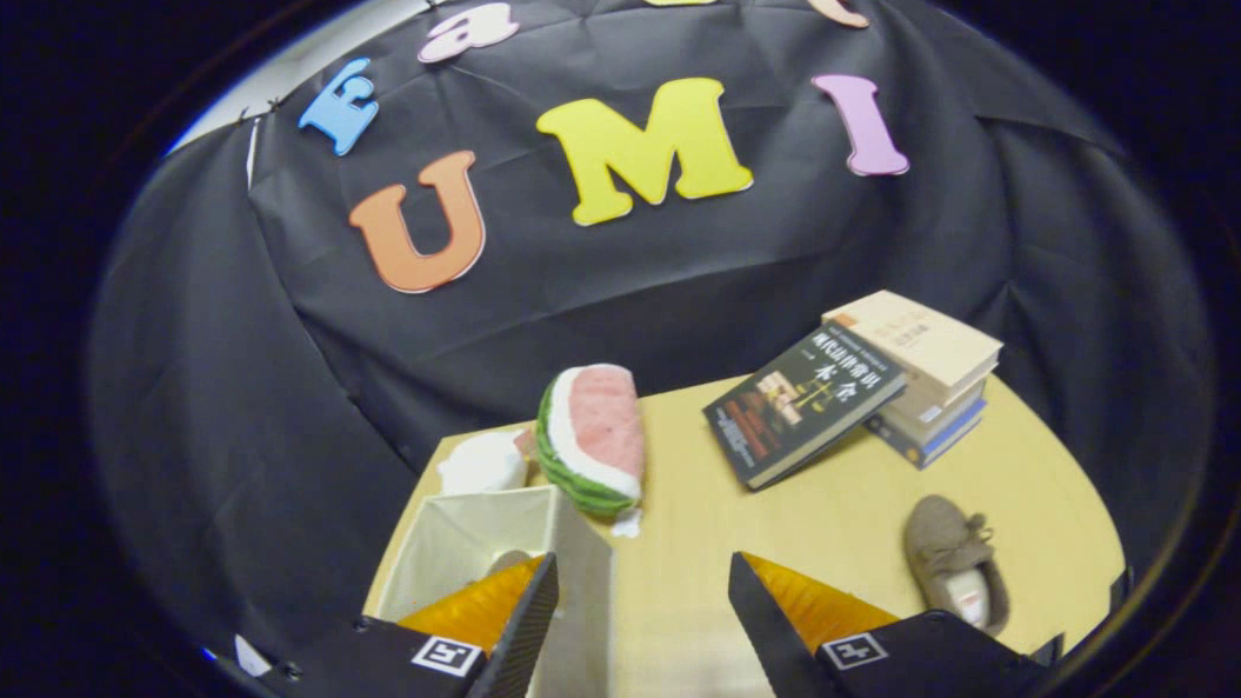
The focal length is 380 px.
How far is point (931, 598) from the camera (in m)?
0.248
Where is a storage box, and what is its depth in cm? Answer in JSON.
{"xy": [472, 526], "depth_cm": 42.8}
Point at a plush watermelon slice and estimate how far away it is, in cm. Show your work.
Location: (587, 414)
Edge pixels: (537, 444), (643, 438)
Span in the image = √((643 - 537)² + (444 - 438)²) = 106 px
Real span ≈ 14.6 cm
Depth = focal length × real span / span in the image = 380 × 14.6 / 106 = 52.3 cm
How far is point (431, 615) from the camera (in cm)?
8.1
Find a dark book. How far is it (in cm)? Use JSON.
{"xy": [827, 383], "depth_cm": 47.9}
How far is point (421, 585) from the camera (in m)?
0.325
